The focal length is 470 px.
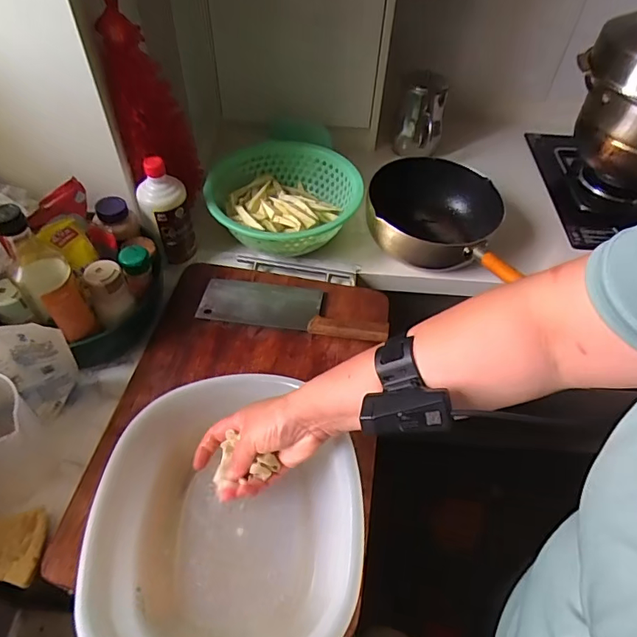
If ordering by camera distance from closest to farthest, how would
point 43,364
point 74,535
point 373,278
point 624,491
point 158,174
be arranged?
1. point 624,491
2. point 74,535
3. point 43,364
4. point 158,174
5. point 373,278

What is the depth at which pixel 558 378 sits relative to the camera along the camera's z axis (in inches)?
14.34

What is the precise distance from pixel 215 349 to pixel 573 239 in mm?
706

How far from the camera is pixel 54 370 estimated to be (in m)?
0.617

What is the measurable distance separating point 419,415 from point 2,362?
48.7cm

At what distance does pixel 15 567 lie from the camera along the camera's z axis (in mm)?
508

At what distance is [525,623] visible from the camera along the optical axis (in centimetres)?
31.1

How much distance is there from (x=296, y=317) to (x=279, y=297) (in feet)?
0.168

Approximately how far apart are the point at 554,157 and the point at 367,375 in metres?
0.984

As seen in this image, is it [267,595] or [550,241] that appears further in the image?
[550,241]

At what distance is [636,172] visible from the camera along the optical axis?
92.3 centimetres

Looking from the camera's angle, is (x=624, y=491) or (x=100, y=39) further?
(x=100, y=39)

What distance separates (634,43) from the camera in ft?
2.874

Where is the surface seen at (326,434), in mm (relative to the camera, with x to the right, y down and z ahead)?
(7, 112, 456)

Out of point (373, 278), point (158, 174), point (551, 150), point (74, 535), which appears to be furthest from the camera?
point (551, 150)

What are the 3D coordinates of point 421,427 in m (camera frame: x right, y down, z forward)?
(0.079, 0.084, 0.365)

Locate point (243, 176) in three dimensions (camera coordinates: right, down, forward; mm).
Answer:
(-143, -271, 904)

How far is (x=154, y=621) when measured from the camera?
0.461 meters

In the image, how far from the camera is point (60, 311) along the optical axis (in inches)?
23.17

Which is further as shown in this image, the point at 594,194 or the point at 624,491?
the point at 594,194

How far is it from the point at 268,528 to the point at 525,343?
34.5cm

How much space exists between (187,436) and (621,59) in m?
1.033

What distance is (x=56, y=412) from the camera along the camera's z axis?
25.36 inches
